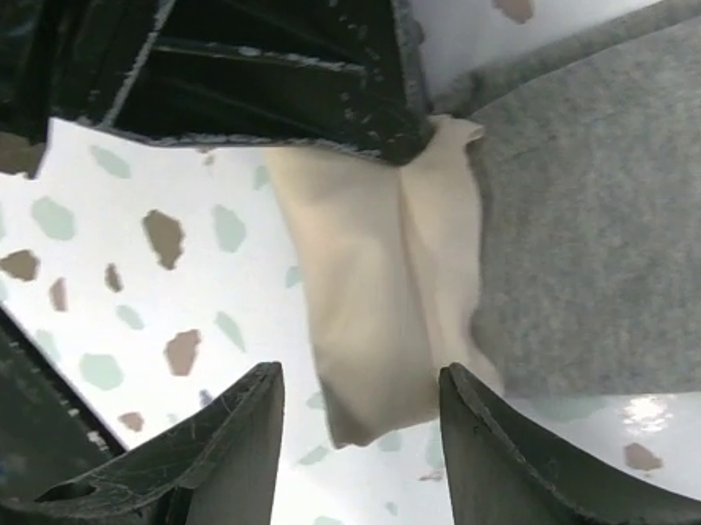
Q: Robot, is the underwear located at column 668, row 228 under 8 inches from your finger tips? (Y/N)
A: Y
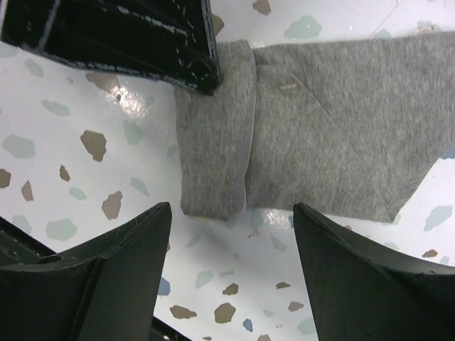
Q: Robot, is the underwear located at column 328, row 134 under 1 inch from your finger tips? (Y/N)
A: N
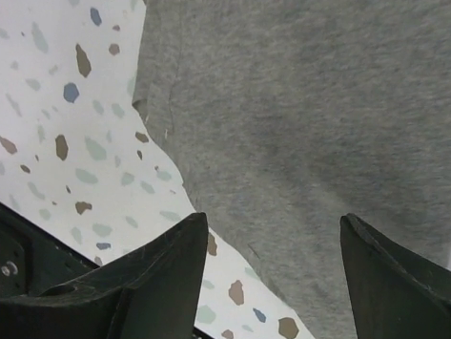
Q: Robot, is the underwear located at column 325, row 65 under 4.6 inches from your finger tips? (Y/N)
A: Y
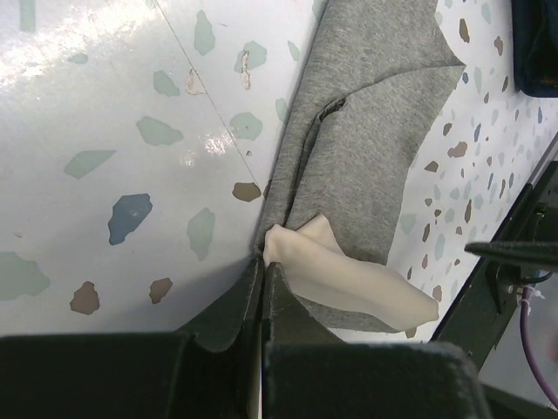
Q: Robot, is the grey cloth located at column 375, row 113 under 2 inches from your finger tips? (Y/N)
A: N
